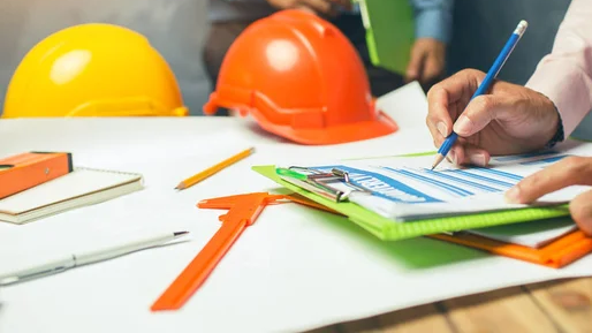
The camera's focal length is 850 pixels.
1. Next: depth of the document with bar chart at (449, 182) minus depth of the green clipboard at (418, 225).
12.3 centimetres
2. Camera distance of the orange hard hat at (298, 82)?
128.8 centimetres
3. If you measured from the camera, would the yellow pencil at (213, 169) or the spot at (70, 4) be closer?
the yellow pencil at (213, 169)
4. Compute the depth of the spot at (524, 250) in camera coordinates.
68.9 centimetres
5. From where this photo was taken, how far away is the spot at (569, 45)?
107.2 centimetres
6. Please report the distance between the lens and the spot at (577, 86).
103.8 centimetres
7. what's the real distance the document with bar chart at (449, 182) to the spot at (524, 250)
11.8 centimetres
